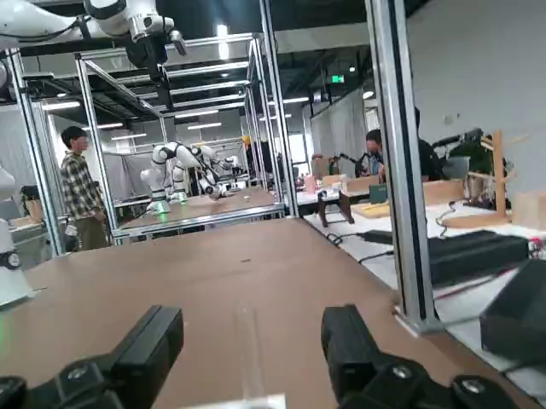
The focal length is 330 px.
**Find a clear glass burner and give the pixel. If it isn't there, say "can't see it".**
can't see it

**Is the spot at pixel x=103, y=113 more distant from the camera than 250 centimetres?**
Yes

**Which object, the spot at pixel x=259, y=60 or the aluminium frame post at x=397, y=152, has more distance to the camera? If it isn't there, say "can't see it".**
The spot at pixel x=259, y=60

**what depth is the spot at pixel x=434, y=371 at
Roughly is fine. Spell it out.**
Forty-one centimetres

